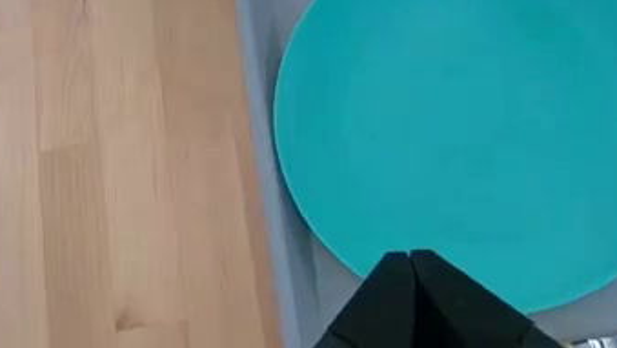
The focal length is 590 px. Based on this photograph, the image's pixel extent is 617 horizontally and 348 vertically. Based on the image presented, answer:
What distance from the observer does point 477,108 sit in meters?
0.36

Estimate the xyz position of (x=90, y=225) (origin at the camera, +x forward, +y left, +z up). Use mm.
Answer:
(401, 145, -34)

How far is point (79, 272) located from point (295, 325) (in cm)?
15.5

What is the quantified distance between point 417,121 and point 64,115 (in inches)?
9.73

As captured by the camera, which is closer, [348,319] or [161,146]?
[348,319]

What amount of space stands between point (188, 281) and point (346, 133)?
0.450ft

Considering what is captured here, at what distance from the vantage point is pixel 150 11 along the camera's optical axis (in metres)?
0.43

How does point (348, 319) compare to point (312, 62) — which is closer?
point (348, 319)

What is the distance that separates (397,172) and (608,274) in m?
0.13

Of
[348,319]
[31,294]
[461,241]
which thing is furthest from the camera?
[31,294]

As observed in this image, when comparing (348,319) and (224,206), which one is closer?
(348,319)

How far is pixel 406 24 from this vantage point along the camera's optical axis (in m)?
0.38

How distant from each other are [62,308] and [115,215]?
68 millimetres

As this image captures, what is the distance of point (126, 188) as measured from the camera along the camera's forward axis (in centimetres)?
40.2

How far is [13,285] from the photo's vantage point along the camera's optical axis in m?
0.40

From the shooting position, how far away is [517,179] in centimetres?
34.4

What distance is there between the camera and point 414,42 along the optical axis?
375mm

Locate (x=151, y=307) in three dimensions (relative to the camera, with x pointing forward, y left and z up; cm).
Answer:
(37.9, 9.9, -8.5)

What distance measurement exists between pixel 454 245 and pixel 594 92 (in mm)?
127

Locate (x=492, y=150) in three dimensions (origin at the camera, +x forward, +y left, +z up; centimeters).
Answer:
(35.1, -11.3, 1.4)

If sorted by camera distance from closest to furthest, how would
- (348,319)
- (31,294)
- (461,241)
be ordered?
(348,319), (461,241), (31,294)

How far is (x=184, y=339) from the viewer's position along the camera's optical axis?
369mm

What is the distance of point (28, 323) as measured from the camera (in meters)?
0.39
